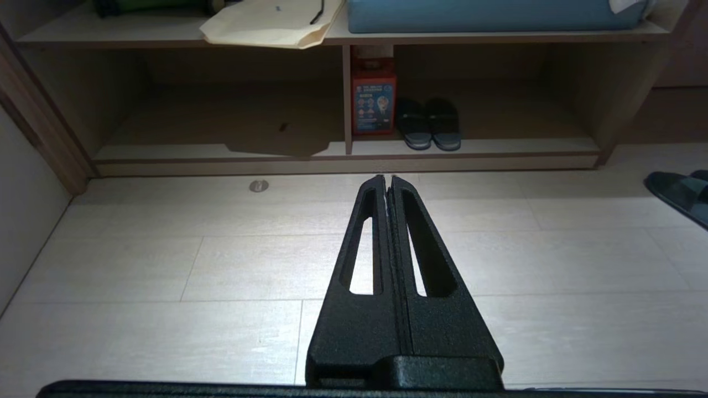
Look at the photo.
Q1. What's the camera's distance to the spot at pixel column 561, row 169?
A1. roughly 45.7 inches

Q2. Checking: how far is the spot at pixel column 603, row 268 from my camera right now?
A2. roughly 35.1 inches

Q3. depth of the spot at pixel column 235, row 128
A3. roughly 47.8 inches

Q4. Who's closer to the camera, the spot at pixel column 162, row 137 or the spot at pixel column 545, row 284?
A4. the spot at pixel column 545, row 284

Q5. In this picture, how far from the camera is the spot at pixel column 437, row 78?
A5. roughly 57.0 inches

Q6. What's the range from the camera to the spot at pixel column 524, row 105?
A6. roughly 51.1 inches

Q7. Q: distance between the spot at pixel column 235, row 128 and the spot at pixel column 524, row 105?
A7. roughly 40.4 inches

